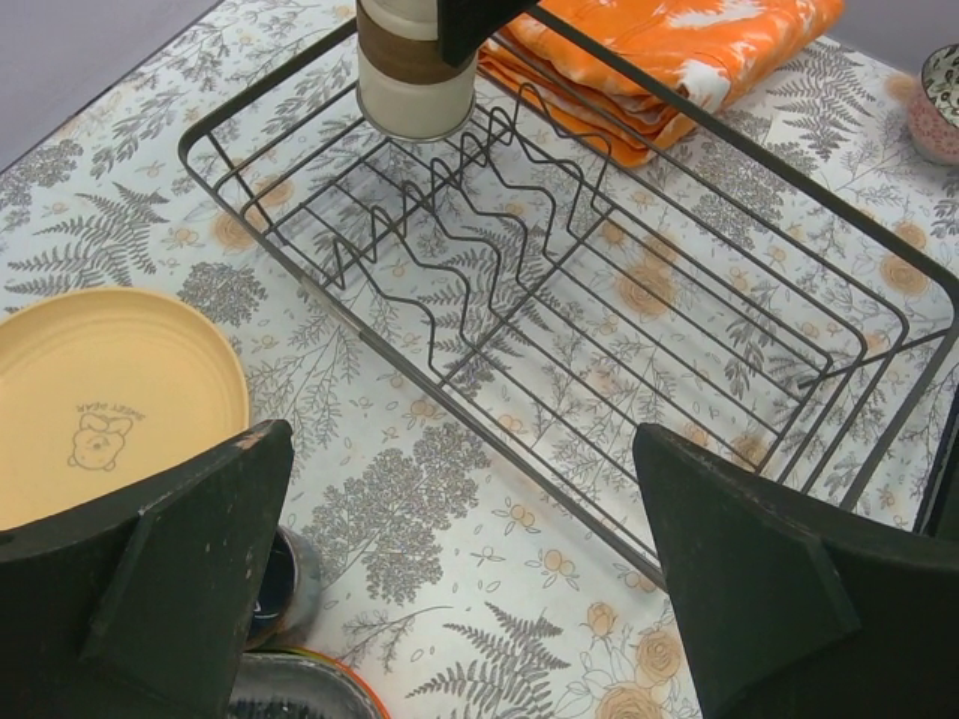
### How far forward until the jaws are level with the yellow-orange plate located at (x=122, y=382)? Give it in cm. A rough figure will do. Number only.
16

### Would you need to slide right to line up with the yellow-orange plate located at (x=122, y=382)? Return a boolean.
false

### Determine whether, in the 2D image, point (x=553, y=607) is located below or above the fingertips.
below

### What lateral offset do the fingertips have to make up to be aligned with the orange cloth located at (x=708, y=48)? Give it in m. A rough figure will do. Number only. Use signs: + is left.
-0.18

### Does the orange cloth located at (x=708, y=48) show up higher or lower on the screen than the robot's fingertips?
higher

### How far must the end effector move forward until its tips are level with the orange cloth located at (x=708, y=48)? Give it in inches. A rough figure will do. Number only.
15

